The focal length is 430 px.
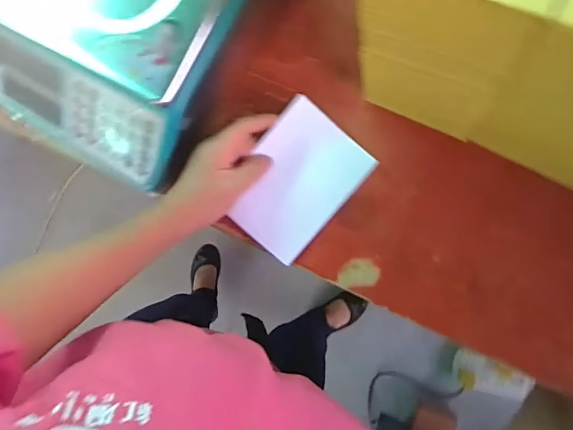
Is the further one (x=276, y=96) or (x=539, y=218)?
(x=276, y=96)

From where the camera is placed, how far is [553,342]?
1.382 feet

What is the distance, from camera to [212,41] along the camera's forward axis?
423mm

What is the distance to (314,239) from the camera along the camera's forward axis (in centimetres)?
46.9

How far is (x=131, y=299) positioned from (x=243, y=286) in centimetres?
31.6

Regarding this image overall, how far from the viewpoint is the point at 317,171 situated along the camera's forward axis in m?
0.463

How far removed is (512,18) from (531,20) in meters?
0.010

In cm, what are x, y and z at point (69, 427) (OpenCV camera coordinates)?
(-10.4, 10.2, 21.6)

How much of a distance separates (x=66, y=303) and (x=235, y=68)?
0.286 metres

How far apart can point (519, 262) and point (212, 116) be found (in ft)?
1.180

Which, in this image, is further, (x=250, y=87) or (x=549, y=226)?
(x=250, y=87)

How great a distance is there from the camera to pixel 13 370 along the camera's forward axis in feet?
1.042

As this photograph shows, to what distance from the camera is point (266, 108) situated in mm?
493

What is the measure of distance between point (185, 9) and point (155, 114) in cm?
10.1

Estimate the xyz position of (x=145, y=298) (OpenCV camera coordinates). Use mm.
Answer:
(-404, 240, 1281)

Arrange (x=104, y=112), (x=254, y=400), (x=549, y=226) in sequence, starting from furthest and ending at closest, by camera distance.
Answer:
(x=104, y=112) → (x=549, y=226) → (x=254, y=400)

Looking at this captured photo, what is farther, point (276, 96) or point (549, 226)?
point (276, 96)

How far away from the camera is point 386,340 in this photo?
1.326 meters

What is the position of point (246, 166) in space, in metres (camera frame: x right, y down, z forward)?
(-0.041, -0.050, 0.454)

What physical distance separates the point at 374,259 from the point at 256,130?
0.605 feet

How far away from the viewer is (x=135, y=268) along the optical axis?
0.417m

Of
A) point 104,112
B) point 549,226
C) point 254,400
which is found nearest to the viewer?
point 254,400

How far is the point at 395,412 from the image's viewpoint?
1256mm
